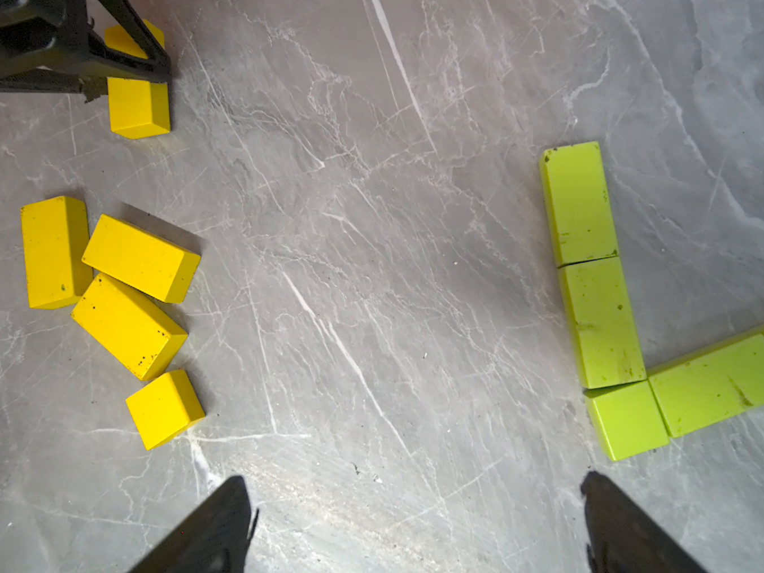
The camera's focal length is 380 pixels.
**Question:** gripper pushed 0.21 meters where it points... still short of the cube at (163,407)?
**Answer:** No.

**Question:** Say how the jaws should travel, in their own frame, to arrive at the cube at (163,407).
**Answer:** 145 millimeters left, 68 millimeters down and 98 millimeters forward.

